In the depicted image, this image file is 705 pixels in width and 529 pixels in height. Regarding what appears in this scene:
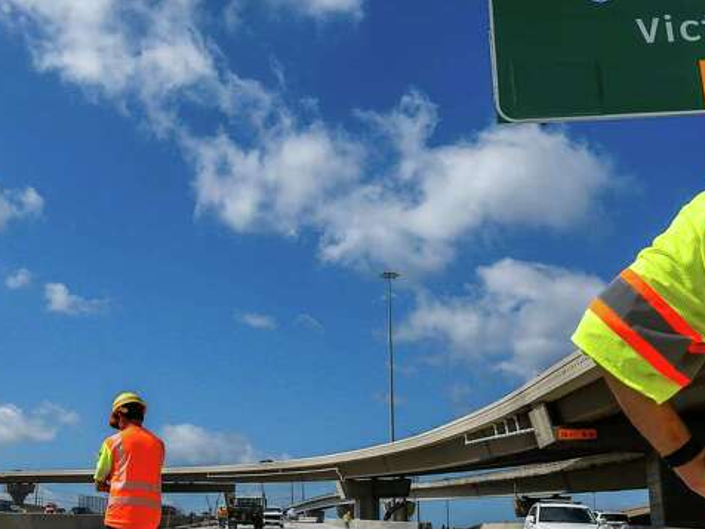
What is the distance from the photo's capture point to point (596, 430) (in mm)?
35253

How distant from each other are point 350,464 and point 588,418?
4363cm

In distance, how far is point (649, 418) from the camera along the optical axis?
2.00 meters

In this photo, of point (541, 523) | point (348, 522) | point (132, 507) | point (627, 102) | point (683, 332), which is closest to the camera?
point (683, 332)

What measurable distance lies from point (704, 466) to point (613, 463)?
55.0m

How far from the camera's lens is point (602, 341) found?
196 centimetres

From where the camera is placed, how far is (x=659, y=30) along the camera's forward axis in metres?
8.99

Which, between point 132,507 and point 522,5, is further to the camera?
point 522,5

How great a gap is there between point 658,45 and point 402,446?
56600mm

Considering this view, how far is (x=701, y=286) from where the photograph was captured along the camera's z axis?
1.96m

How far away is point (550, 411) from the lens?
3671 cm

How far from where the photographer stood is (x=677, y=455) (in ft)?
6.61

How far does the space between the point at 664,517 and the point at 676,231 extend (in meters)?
35.0

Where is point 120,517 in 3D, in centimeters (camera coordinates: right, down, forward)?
(-164, 180, 649)

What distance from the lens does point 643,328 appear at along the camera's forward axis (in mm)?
1945

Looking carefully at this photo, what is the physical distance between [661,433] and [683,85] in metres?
7.58

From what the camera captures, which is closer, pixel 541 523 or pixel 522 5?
pixel 522 5

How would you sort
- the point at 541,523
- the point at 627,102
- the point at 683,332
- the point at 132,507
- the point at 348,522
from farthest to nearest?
1. the point at 348,522
2. the point at 541,523
3. the point at 627,102
4. the point at 132,507
5. the point at 683,332

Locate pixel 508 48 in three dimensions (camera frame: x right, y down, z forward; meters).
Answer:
(1.57, -2.15, 9.18)

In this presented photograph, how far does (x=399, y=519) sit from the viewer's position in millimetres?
73024

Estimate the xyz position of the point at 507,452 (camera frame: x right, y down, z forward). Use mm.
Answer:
(7756, 9408, 45080)

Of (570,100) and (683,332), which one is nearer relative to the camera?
(683,332)

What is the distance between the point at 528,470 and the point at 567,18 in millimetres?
63580
